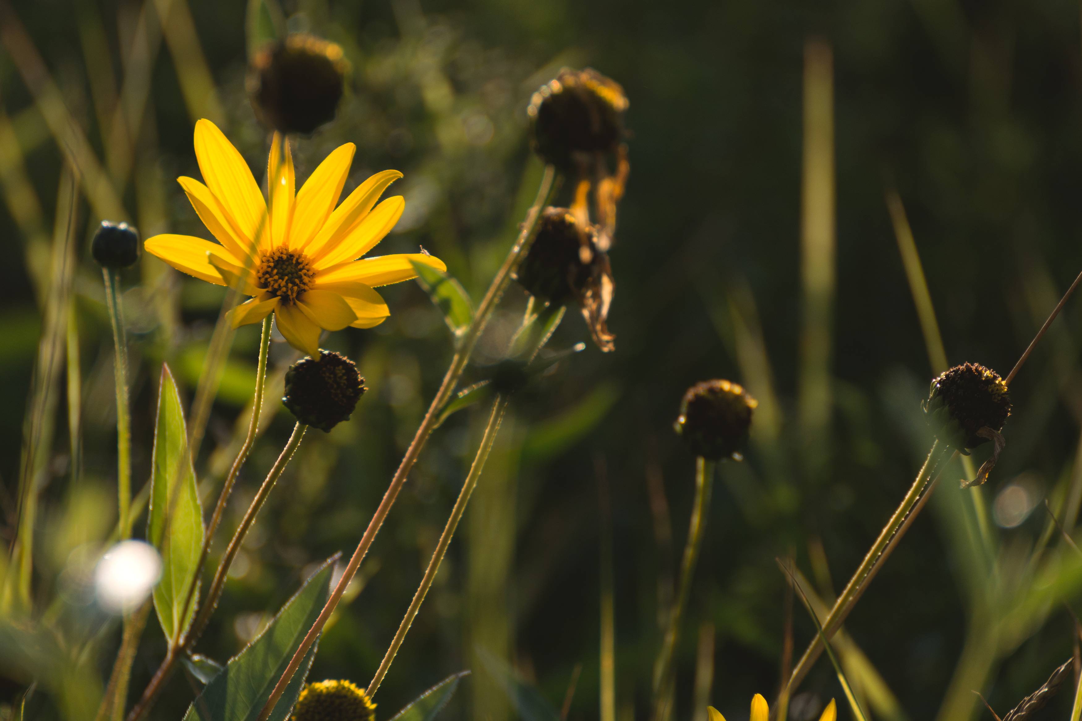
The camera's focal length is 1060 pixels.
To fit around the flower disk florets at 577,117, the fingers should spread 18 millimeters.
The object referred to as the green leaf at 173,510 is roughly 51 millimeters long.
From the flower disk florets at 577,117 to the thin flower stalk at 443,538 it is 85 millimeters.
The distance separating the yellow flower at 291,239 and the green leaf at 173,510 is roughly 56 millimeters.
